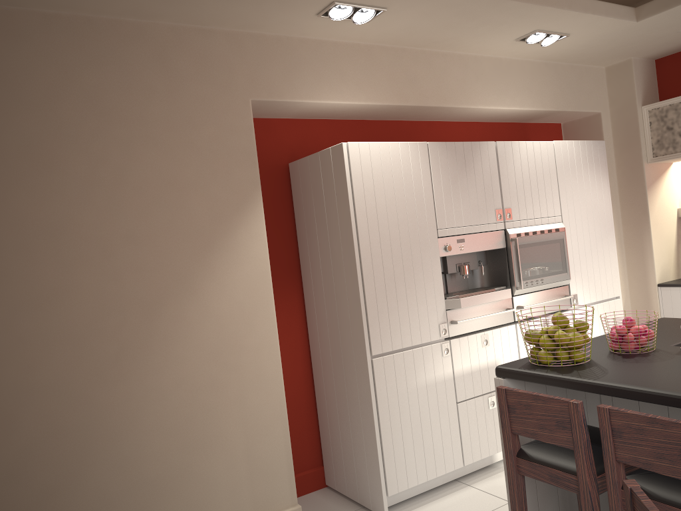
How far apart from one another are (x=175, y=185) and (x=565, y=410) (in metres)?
2.26

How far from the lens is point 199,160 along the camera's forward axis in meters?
3.33

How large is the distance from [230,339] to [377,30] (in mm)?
2143

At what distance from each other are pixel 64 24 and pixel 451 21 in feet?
7.45

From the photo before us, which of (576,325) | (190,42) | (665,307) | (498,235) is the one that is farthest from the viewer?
(665,307)

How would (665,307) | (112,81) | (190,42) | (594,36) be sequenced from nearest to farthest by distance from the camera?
(112,81)
(190,42)
(594,36)
(665,307)

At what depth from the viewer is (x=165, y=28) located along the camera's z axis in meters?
3.27

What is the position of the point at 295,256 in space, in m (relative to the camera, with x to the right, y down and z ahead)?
(-0.31, 0.03, 4.11)

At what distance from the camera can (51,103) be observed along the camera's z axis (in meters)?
2.94

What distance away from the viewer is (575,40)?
4480 mm

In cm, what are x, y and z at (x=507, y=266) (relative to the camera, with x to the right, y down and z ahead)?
(118, 10, 417)

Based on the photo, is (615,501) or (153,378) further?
(153,378)

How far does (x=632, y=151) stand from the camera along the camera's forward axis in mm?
5237

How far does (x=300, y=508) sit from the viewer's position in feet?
11.6

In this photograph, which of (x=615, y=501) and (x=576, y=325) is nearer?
(x=615, y=501)

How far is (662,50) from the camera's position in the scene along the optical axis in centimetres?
505

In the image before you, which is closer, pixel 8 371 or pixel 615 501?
pixel 615 501

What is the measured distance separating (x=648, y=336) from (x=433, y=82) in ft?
7.87

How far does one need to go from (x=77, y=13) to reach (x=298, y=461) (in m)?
3.03

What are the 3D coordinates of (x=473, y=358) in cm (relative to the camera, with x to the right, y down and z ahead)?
(89, 71, 394)

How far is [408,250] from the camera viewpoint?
3.70 m

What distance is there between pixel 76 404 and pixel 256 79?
2056 millimetres

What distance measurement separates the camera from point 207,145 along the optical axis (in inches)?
132
